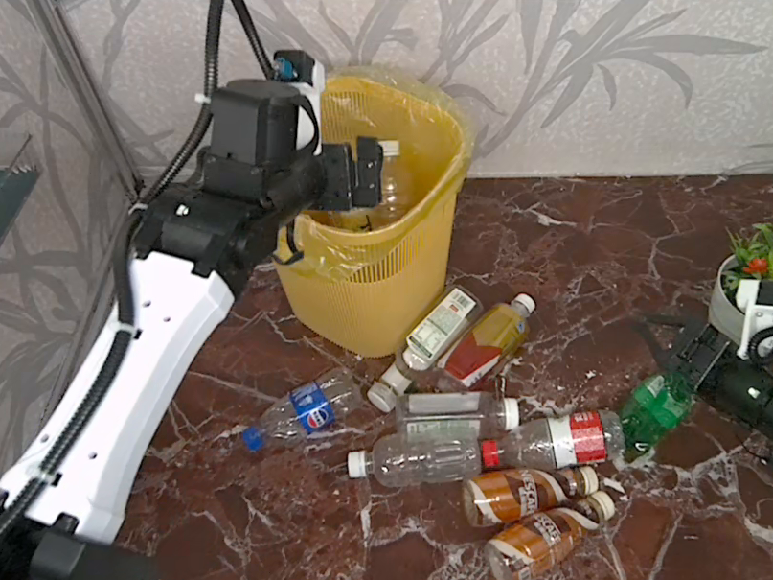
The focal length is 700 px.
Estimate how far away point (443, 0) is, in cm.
101.6
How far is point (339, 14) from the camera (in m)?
1.033
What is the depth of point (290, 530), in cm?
85.9
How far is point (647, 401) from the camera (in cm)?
93.3
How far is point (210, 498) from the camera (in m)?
0.885
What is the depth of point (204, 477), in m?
0.902
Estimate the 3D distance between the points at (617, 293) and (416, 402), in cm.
36.2
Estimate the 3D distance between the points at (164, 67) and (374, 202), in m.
0.598
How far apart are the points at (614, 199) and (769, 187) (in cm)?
27.4
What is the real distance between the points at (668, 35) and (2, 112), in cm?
93.9
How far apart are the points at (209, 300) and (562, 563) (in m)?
0.562
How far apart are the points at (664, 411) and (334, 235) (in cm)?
49.7
